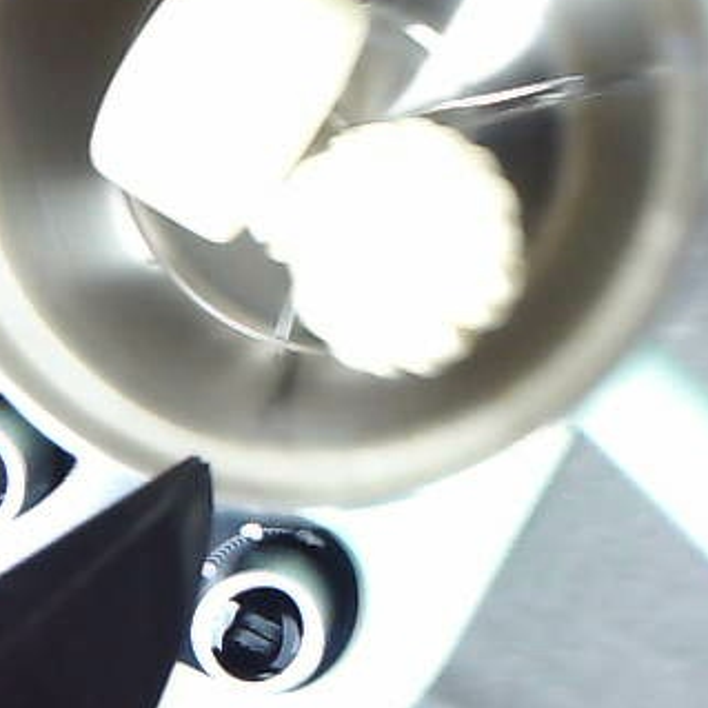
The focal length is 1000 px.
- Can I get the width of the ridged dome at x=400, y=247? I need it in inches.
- About 2.1 inches.
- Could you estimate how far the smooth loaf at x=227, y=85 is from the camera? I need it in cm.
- About 19.2 centimeters.
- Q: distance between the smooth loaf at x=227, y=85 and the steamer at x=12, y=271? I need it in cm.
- About 5.4 centimeters.
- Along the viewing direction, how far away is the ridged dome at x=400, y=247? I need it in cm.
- About 20.7 centimeters.
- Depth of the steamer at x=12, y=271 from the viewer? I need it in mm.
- About 192 millimeters.
